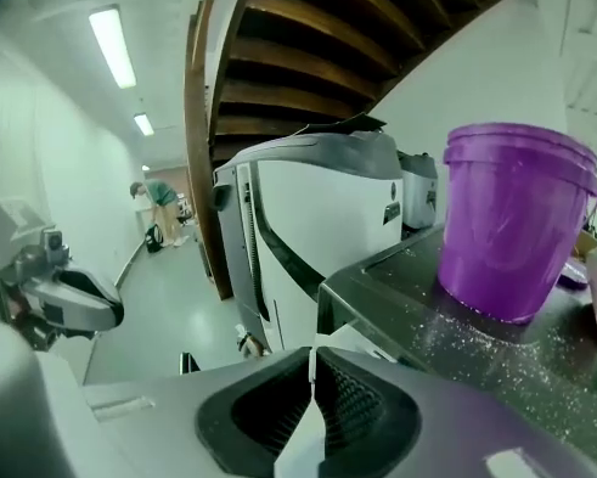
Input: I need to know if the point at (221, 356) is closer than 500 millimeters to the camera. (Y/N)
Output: N
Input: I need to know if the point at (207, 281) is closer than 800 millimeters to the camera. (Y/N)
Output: N
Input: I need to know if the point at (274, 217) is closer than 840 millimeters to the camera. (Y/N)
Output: Y
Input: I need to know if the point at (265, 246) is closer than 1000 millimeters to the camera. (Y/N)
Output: Y
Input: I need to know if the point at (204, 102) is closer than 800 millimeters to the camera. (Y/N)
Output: N
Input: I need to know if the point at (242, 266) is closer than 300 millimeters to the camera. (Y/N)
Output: N
